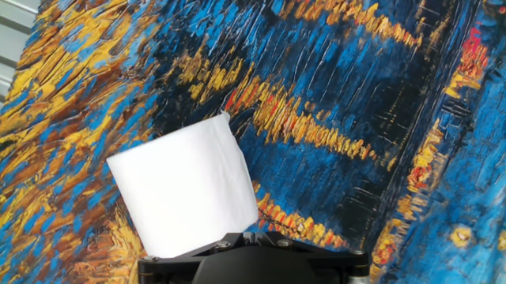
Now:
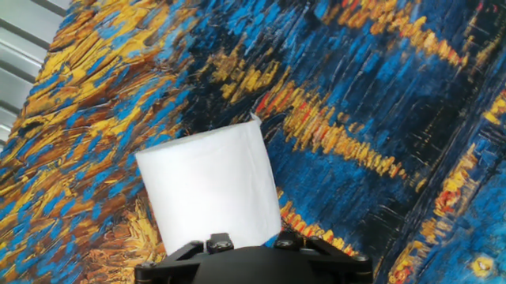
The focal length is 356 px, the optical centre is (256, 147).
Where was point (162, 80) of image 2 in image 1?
[130, 87]
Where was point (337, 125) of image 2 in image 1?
[305, 114]
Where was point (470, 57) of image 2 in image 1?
[424, 37]
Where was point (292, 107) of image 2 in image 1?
[259, 101]
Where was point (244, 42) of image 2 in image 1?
[207, 43]
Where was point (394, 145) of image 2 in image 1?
[361, 128]
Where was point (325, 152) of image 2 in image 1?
[296, 142]
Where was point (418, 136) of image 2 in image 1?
[383, 117]
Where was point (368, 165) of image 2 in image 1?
[339, 149]
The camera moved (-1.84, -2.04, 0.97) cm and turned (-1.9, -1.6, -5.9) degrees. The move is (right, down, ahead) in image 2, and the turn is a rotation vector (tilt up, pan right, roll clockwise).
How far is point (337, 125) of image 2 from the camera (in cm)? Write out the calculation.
Match in image 1: (305, 114)
Lens distortion: small
Without the rotation = (305, 114) rotated by (1.9, 1.6, 5.9) degrees = (319, 108)
Disparity in x = 319 - 337 = -18 px
Pixels from centre = 319 - 256 = 63 px
Depth = (focal length * move right - pixels from centre * move ahead) / disparity = (356 * (-1.84) - 63 * 0.97) / (-18) = (-655.04 - 61.11) / (-18) = -716.15 / (-18) = 39.8 cm
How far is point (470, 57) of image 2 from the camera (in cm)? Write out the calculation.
Match in image 1: (424, 37)
Lens distortion: small
Without the rotation = (424, 37) rotated by (1.9, 1.6, 5.9) degrees = (449, 41)
Disparity in x = 449 - 470 = -21 px
Pixels from centre = 449 - 256 = 193 px
Depth = (focal length * move right - pixels from centre * move ahead) / disparity = (356 * (-1.84) - 193 * 0.97) / (-21) = (-655.04 - 187.21) / (-21) = -842.25 / (-21) = 40.1 cm
